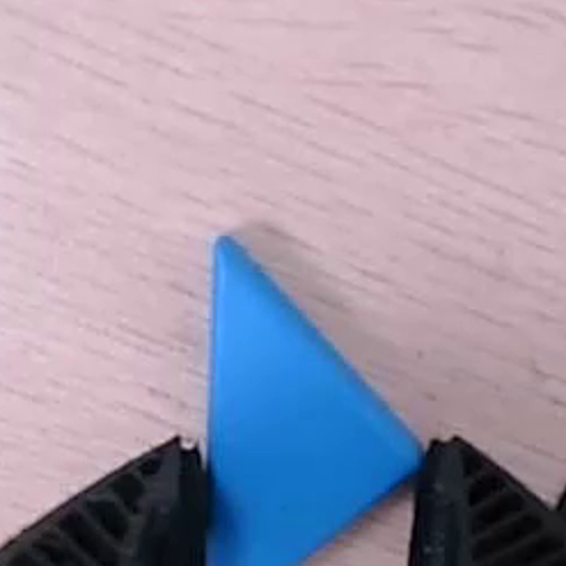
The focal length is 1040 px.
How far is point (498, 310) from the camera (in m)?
0.119
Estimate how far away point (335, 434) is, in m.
0.118
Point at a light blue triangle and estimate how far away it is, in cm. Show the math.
Pixel: (285, 415)
Opposite edges: (207, 433), (421, 440)
Size in pixels = √((421 − 207)² + (440 − 433)²) = 214 px
Real size ≈ 2.4 cm
Distance from the camera = focal length × real size / size in pixels = 1040 × 2.4 / 214 = 11.7 cm
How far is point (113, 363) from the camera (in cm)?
12.5
